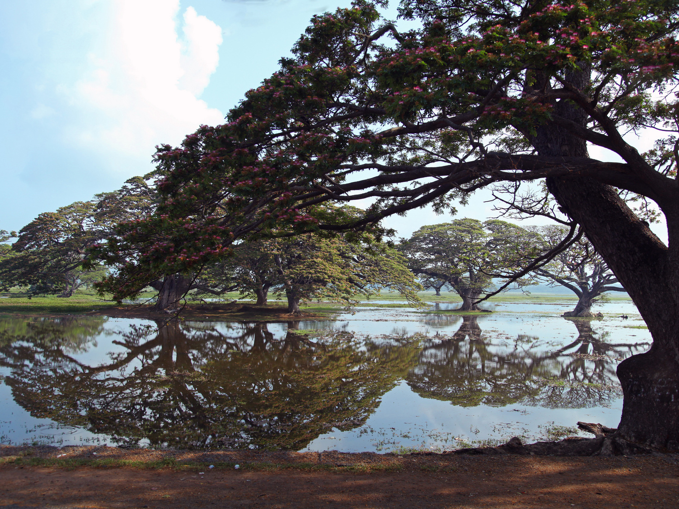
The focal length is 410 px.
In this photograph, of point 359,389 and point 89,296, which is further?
point 89,296

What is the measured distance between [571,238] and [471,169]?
4.41 m

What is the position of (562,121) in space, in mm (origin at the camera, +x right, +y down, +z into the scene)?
(2938, -1747, 5341)

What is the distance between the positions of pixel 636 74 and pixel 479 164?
6.37 ft

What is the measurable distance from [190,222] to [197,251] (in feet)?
2.57

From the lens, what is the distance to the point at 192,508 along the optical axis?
3570 millimetres

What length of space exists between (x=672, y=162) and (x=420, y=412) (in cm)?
581

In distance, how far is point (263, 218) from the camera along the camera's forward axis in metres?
6.07

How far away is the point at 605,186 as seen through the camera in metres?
5.94

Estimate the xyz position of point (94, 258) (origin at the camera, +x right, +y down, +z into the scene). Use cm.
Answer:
(-324, 5, 554)

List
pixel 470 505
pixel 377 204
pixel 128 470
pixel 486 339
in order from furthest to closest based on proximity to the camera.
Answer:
1. pixel 486 339
2. pixel 377 204
3. pixel 128 470
4. pixel 470 505

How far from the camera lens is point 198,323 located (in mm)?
20358

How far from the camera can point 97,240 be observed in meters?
23.6

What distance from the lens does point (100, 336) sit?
51.6ft

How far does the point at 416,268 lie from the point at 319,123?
24.3 m

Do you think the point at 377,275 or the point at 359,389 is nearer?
the point at 359,389

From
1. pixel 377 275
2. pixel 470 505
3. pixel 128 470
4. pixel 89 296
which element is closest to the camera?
pixel 470 505

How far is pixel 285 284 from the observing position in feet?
76.1

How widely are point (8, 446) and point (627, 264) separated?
8.64 metres

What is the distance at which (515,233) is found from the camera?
3063 centimetres

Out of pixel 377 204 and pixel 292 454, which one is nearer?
pixel 292 454

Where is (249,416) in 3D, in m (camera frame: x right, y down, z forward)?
(-1.51, 2.74, 7.01)

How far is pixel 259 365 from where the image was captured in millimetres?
10852
